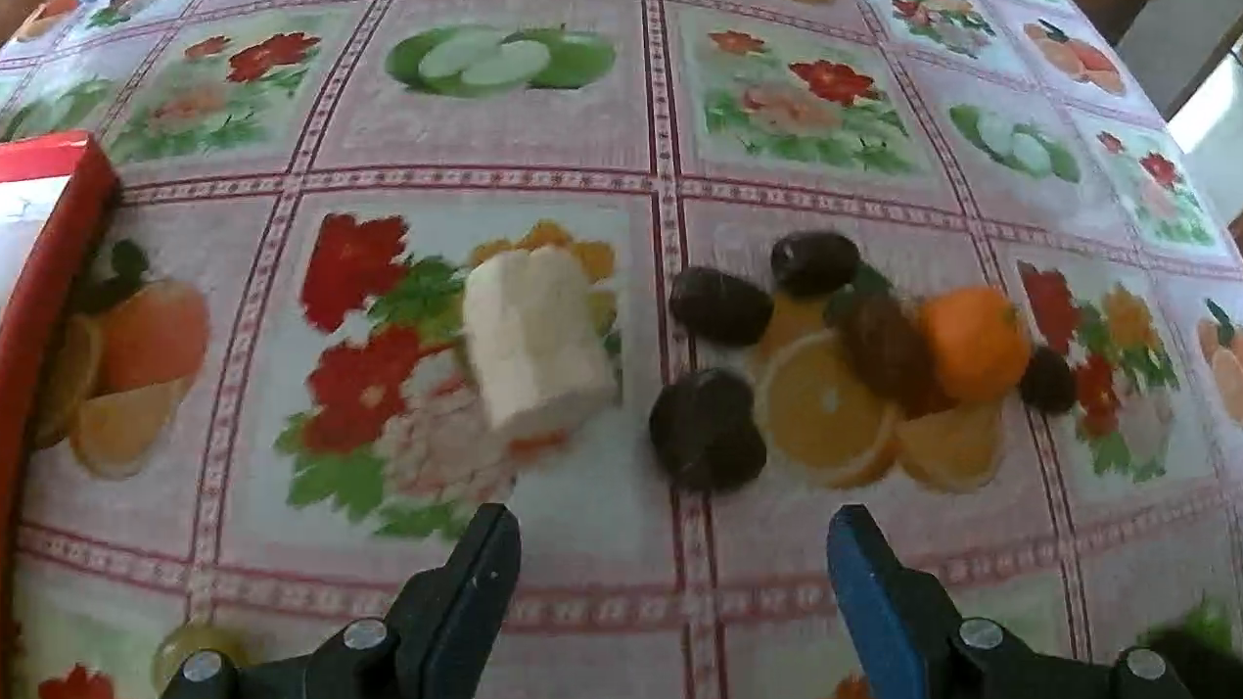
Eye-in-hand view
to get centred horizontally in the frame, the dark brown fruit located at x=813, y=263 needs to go left.
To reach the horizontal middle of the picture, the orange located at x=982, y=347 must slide left.
